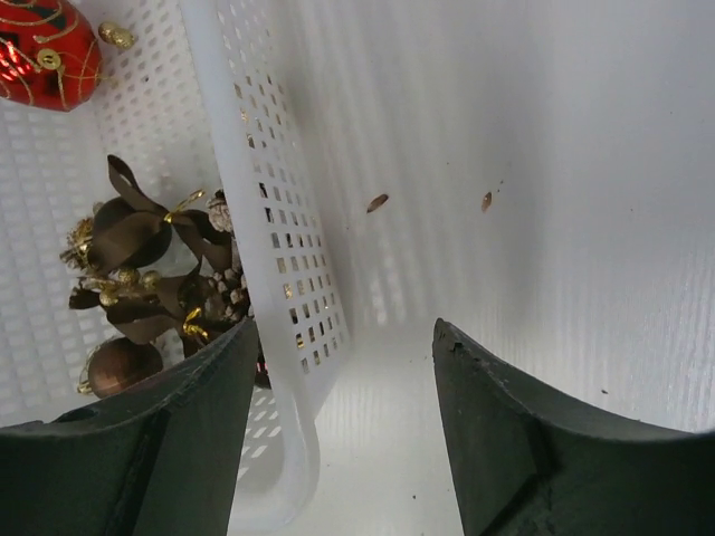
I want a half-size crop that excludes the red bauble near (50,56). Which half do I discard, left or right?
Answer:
Left
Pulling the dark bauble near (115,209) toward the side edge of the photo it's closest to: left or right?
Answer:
Left
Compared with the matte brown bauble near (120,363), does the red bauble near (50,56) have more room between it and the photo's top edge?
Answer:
No
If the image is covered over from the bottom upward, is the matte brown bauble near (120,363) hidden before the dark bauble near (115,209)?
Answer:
Yes
